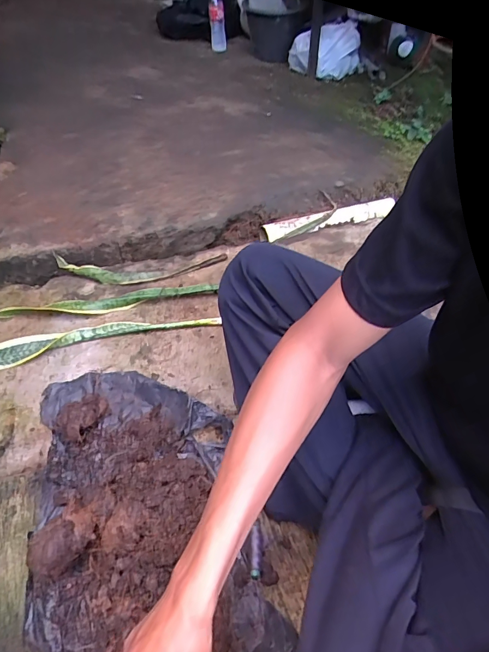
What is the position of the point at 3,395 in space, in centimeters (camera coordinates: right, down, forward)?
(-43.5, 12.4, 72.1)

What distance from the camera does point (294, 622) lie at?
0.49 m

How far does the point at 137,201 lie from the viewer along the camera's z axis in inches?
43.93

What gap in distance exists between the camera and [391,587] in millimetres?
368

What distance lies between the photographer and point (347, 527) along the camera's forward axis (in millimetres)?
442

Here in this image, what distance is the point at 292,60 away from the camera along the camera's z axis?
1.56 meters

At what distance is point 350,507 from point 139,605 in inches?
11.29

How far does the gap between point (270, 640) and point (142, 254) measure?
34.38 inches

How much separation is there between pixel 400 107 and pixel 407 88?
0.335ft

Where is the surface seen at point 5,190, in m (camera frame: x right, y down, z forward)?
(-0.714, -0.403, 1.195)

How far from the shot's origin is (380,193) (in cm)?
116.9

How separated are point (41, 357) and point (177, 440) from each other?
336 mm

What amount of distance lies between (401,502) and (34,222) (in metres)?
1.07

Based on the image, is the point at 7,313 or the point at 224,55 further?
the point at 224,55

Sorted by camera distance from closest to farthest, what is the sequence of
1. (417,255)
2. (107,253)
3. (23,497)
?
(417,255), (23,497), (107,253)

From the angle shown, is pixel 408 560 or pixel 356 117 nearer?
pixel 408 560

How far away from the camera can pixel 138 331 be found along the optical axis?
792mm

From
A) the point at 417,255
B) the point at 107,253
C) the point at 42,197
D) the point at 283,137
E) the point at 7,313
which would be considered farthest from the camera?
the point at 283,137

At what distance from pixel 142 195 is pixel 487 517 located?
1069mm

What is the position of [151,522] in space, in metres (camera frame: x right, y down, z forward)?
(-0.125, 0.264, 0.539)

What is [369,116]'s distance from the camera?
4.609 ft

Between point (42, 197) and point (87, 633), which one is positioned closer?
point (87, 633)

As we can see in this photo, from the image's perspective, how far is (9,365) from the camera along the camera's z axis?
30.09 inches
